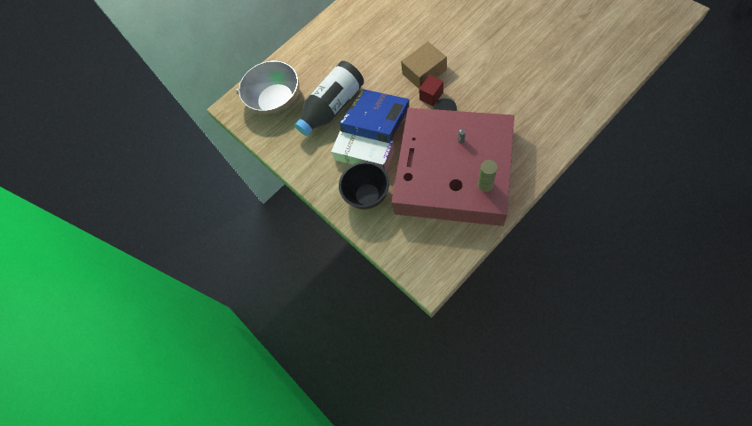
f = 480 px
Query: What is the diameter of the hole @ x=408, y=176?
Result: 15 mm
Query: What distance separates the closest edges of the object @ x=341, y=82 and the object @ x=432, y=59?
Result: 77 mm
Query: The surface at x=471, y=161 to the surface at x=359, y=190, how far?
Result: 198 mm
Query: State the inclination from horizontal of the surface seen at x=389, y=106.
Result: 18 degrees
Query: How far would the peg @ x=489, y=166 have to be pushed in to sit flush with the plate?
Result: 60 mm
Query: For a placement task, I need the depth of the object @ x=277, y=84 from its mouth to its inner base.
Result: 42 mm
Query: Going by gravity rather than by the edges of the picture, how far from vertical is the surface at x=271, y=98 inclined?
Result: 90 degrees
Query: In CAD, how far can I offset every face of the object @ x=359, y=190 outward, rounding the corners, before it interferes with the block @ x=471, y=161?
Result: 10 mm
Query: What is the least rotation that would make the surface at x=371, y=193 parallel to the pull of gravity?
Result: 90 degrees
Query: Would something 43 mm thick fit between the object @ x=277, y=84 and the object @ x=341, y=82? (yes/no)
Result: no
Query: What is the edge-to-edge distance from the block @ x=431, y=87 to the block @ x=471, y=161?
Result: 40 mm
